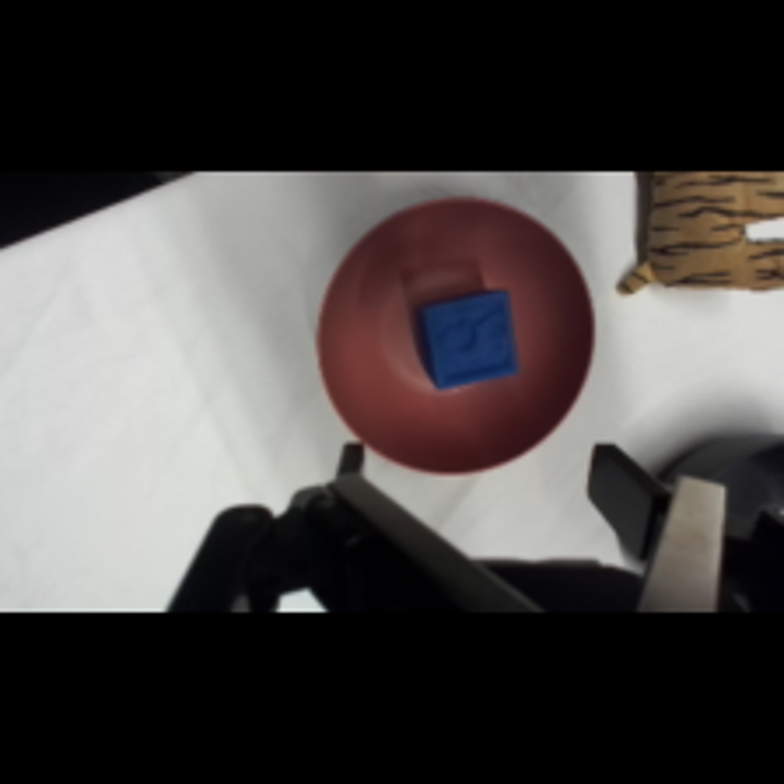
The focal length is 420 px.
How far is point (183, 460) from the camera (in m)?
0.34
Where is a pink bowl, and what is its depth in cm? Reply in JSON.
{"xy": [376, 288], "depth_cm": 30.5}
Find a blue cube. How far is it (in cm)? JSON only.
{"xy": [470, 337], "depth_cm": 27.5}
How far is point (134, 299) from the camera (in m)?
0.31
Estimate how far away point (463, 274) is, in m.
0.31
